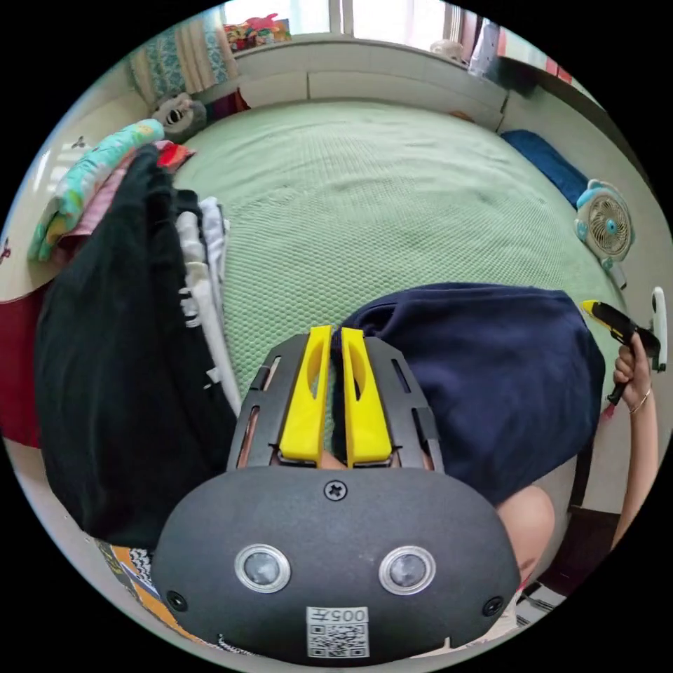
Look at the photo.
Distance of the spot at pixel <465, 365> from the lens?
9.5 inches

closest to cam between the spot at pixel <184, 394> and the spot at pixel <320, 177>?
the spot at pixel <184, 394>

Give me the depth of the spot at pixel <213, 371>.
6.7 inches

